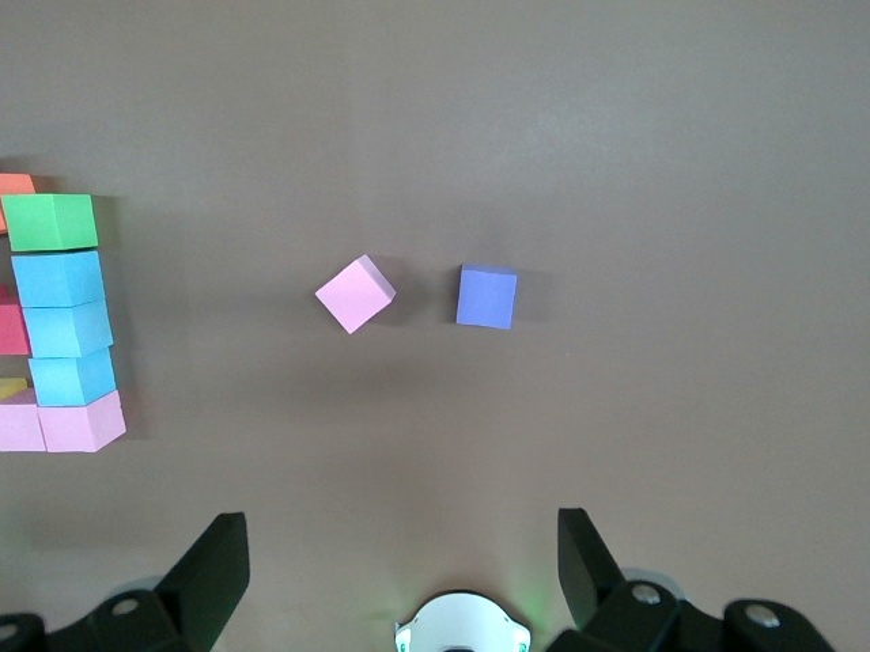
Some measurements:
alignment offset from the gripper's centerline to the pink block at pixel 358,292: left: 7.2 cm, then up: 5.0 cm
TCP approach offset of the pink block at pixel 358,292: 41.6 cm
